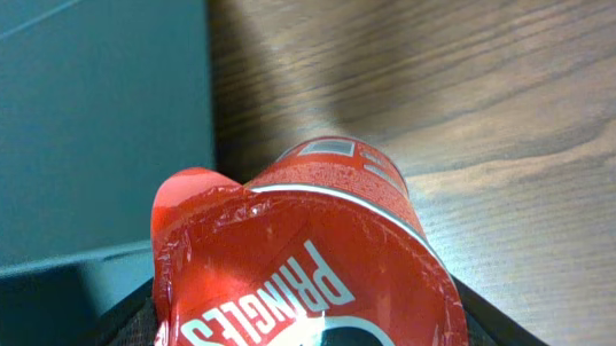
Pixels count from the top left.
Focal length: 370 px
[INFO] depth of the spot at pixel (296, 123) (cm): 23.9
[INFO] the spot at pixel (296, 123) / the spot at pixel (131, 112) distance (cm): 10.1
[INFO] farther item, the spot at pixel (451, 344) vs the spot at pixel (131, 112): spot at pixel (131, 112)
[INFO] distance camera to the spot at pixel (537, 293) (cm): 22.9
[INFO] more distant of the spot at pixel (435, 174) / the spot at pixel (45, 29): spot at pixel (45, 29)
